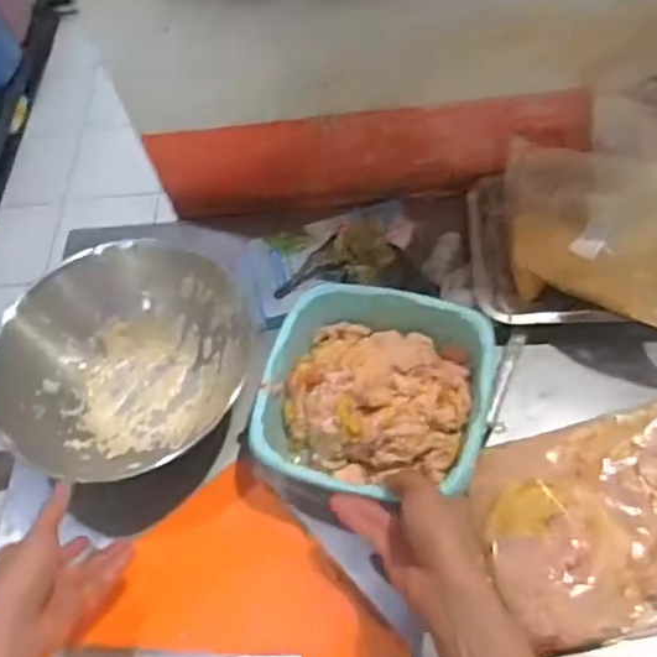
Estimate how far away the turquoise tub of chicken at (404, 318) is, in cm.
67.8
